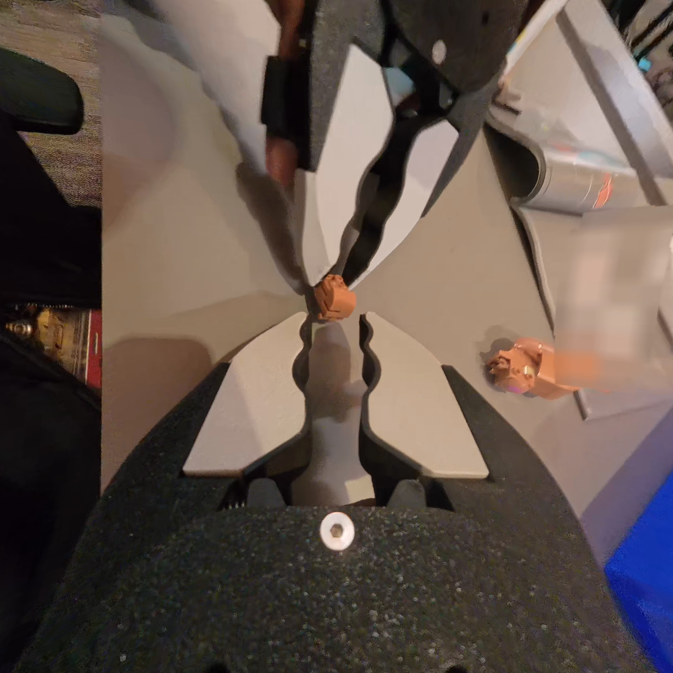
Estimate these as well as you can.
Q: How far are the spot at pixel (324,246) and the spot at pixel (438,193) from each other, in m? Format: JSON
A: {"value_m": 0.069}
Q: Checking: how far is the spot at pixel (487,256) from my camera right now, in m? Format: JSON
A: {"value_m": 0.233}
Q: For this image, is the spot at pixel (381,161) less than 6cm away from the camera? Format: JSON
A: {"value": false}
